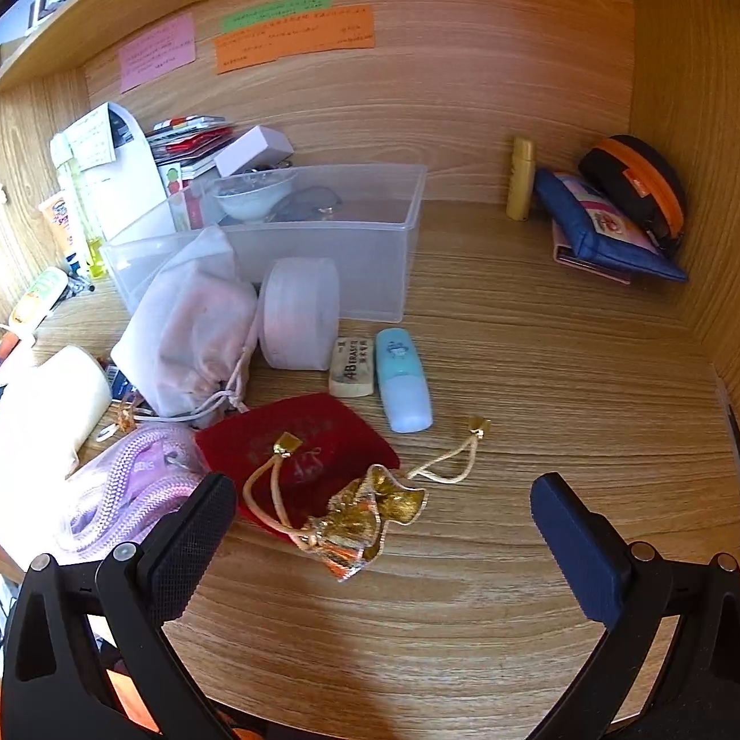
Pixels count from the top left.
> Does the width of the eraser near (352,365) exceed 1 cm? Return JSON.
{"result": true}
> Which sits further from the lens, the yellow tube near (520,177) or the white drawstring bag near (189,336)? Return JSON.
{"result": "yellow tube"}
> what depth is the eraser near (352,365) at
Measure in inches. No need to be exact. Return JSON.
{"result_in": 8}
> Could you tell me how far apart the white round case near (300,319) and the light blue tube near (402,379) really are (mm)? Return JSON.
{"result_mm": 60}
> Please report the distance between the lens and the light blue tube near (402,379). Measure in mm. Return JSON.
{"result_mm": 182}
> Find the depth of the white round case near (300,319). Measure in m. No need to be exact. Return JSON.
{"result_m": 0.16}
